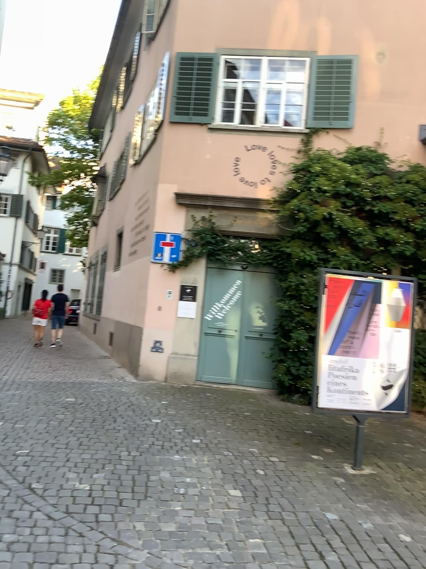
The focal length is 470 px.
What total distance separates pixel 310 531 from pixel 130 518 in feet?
4.03

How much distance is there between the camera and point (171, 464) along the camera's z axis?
416 cm

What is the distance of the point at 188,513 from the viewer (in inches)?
129

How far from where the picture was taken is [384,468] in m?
4.56

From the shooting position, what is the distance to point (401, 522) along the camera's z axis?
3504 mm

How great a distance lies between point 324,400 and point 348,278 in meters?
1.23

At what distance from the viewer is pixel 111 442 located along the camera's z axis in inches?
179

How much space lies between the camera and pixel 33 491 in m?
3.38

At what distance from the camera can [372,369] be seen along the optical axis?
15.4ft

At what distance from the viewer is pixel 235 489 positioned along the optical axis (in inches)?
149

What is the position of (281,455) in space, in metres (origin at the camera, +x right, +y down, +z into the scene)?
(0.69, 1.76, 4.70)

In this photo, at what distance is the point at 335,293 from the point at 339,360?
0.66m

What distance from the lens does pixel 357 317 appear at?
15.5 ft

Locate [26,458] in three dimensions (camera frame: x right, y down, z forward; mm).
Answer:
(-1554, 1501, 3957)

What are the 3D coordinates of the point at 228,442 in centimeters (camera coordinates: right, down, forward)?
(17, 171, 493)
